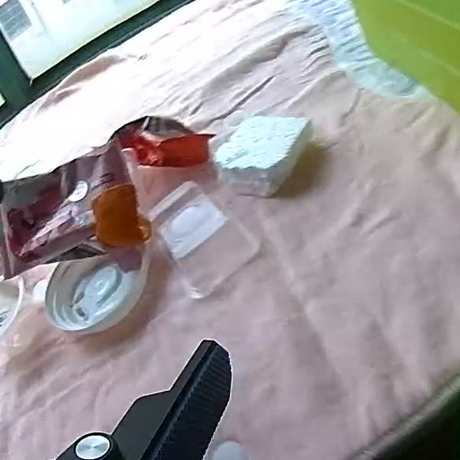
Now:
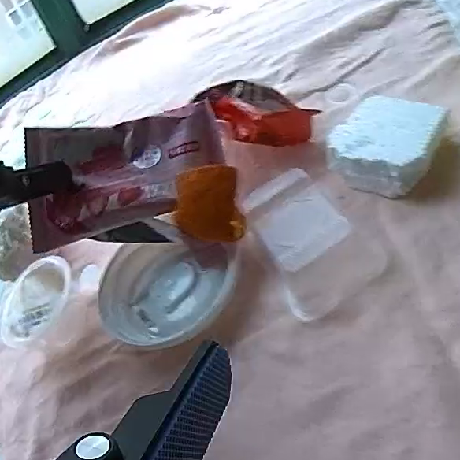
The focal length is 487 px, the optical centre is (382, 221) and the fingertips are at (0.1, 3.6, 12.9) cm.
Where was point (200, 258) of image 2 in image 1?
[121, 263]
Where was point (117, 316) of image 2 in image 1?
[61, 315]
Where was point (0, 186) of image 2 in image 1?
out of view
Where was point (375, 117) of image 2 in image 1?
[252, 133]
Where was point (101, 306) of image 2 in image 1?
[48, 310]
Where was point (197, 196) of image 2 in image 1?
[107, 211]
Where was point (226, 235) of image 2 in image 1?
[136, 238]
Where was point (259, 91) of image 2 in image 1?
[163, 123]
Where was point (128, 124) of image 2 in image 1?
[62, 167]
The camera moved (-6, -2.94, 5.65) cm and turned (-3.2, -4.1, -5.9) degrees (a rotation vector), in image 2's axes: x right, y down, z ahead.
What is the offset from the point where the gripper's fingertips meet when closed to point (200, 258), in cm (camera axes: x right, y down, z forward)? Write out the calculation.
Same point in image 1: (121, 263)
Lens distortion: large, but it mostly cancels out here
Corrected for the turn = (121, 263) rotated by (3.2, 4.1, 5.9) degrees = (163, 210)
Disparity in y = 210 - 258 = -48 px
Pixels from centre = 210 - 221 = -11 px
Depth = (focal length × move down - pixels from centre × move ahead) / disparity = (487 × (-2.94) - (-11) × 5.65) / (-48) = (-1431.78 - (-62.15)) / (-48) = -1369.63 / (-48) = 28.5 cm
Right of the camera ≈ -11.2 cm
Down from the camera ≈ 2.3 cm
Offset = (right, down, depth) - fingertips = (-11.2, 2.3, 28.5) - (0.1, 3.6, 12.9) = (-11.3, -1.3, 15.6) cm
Is that point where the fingertips would close? no
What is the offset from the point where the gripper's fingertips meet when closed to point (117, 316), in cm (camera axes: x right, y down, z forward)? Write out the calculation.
Same point in image 1: (61, 315)
Lens distortion: large, but it mostly cancels out here
Corrected for the turn = (61, 315) rotated by (3.2, 4.1, 5.9) degrees = (105, 254)
Disparity in y = 254 - 316 = -62 px
Pixels from centre = 254 - 221 = 33 px
Depth = (focal length × move down - pixels from centre × move ahead) / disparity = (487 × (-2.94) - 33 × 5.65) / (-62) = (-1431.78 - 186.45) / (-62) = -1618.23 / (-62) = 26.1 cm
Right of the camera ≈ -16.1 cm
Down from the camera ≈ 5.8 cm
Offset = (right, down, depth) - fingertips = (-16.1, 5.8, 26.1) - (0.1, 3.6, 12.9) = (-16.2, 2.2, 13.2) cm
Is that point where the fingertips would close? no
